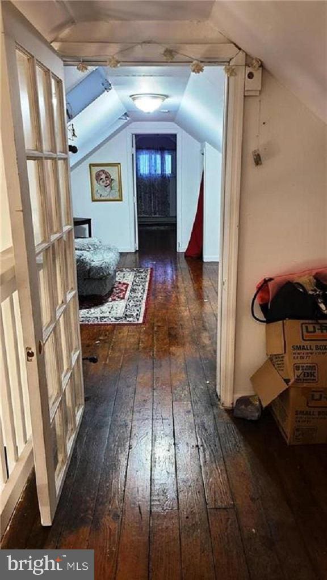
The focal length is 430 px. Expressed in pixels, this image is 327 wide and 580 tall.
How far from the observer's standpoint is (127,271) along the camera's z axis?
5.97 meters

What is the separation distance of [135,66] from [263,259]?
119 centimetres

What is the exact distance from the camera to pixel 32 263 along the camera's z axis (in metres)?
1.45

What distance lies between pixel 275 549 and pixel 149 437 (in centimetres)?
86

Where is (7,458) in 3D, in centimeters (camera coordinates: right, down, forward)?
(-70, 76, 193)

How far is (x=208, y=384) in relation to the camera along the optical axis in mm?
2814

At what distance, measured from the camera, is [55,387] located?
6.09 feet

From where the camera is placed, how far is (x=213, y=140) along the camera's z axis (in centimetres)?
529

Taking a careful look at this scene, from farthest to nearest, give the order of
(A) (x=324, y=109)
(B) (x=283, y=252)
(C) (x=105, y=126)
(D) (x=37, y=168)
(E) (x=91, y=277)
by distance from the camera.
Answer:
(C) (x=105, y=126) → (E) (x=91, y=277) → (B) (x=283, y=252) → (A) (x=324, y=109) → (D) (x=37, y=168)

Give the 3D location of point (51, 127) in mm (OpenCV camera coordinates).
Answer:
(-471, -686, 1808)

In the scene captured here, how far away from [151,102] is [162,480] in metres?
3.54

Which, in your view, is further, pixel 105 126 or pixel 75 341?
pixel 105 126

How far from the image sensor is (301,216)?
2.29 m

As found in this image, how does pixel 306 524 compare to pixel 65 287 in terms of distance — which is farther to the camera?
pixel 65 287

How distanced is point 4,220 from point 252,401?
63.3 inches

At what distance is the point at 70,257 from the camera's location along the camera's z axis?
2.16 m

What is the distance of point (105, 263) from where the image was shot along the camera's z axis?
15.1 feet

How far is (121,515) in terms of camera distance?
175 centimetres

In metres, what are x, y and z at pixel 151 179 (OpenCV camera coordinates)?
(-0.31, -2.83, 10.93)

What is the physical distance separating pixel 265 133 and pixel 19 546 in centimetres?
212

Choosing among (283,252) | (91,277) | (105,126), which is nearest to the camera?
(283,252)

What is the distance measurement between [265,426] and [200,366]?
81 centimetres
